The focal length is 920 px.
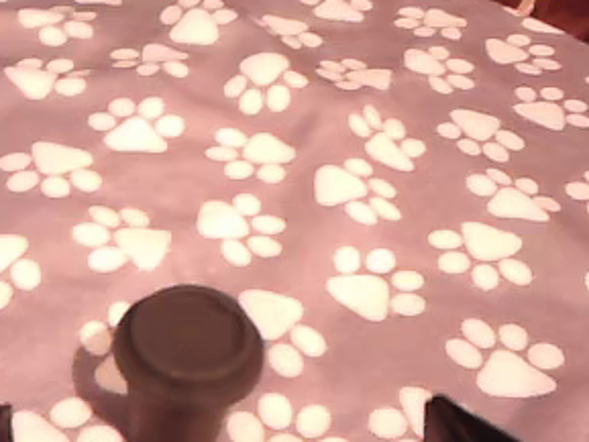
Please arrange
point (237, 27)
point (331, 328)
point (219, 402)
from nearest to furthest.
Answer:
point (219, 402) < point (331, 328) < point (237, 27)

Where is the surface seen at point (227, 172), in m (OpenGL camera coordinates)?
(-0.024, 0.017, -0.327)

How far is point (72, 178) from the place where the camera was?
0.307m

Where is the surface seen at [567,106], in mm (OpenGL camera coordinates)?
(113, 48, -403)

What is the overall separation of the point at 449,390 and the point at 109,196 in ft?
0.409

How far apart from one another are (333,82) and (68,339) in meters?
0.172

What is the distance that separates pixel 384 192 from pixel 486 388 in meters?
0.086

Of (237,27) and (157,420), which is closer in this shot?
(157,420)

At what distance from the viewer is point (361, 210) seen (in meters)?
0.324

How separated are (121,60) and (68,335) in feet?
0.491

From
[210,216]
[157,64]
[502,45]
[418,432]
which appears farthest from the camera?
[502,45]

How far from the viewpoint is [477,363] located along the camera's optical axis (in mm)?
282

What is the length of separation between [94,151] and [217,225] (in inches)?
2.14

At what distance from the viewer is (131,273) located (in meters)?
0.279

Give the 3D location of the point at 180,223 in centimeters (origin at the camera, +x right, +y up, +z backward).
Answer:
(-3.8, -0.1, -30.1)

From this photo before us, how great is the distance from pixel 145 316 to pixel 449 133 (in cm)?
19.2

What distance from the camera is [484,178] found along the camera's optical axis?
1.159 ft

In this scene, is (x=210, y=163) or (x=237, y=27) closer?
(x=210, y=163)

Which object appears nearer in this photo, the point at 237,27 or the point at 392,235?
the point at 392,235

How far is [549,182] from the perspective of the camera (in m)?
0.360

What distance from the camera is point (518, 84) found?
41.1 centimetres

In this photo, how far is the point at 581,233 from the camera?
13.39 inches

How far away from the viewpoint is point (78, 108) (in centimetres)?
33.7
